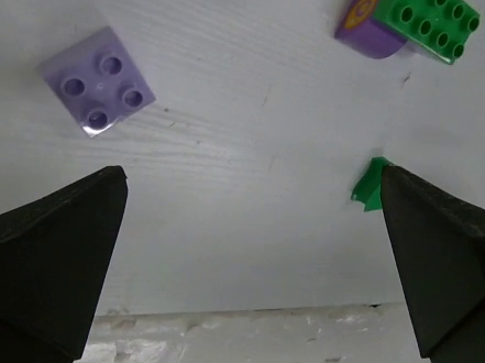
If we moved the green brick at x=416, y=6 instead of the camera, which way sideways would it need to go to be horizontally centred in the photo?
left
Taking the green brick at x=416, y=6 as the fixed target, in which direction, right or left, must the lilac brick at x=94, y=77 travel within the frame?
right
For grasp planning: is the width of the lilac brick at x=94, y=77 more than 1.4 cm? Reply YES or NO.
YES
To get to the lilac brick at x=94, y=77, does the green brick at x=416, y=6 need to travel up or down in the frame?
down
